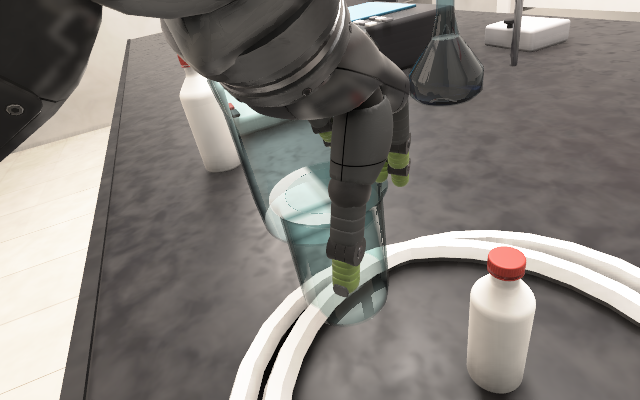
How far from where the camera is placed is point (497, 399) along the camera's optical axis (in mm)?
314

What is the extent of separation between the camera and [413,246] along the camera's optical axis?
0.450 metres

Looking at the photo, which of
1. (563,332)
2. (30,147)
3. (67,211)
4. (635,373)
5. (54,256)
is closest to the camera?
(635,373)

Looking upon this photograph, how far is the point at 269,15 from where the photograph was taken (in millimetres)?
112

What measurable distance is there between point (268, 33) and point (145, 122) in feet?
3.715

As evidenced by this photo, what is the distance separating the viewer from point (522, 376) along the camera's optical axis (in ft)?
1.035

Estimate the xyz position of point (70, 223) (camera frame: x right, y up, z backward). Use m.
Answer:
(-1.663, -0.157, -2.591)

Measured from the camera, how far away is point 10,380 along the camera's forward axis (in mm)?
1564

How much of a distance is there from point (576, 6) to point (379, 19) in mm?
967

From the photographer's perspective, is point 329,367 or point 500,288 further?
point 329,367

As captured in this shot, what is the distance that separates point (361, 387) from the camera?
0.342 m

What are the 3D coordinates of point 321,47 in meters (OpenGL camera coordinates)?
(0.001, 0.054, -0.137)

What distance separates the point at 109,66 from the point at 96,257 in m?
4.273

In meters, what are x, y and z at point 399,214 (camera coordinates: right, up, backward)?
(0.112, -0.020, -0.546)

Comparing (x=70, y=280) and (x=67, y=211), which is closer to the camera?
(x=70, y=280)

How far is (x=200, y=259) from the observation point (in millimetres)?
536

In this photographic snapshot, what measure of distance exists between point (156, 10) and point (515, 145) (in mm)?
672

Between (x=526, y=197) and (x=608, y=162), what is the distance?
0.501ft

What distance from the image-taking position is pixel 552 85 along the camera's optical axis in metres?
0.845

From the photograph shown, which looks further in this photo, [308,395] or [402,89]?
[308,395]

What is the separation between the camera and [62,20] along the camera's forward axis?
3.51 inches

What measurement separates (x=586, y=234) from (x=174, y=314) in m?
0.490

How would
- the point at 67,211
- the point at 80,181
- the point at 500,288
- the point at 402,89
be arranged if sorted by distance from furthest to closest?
the point at 80,181 → the point at 67,211 → the point at 500,288 → the point at 402,89
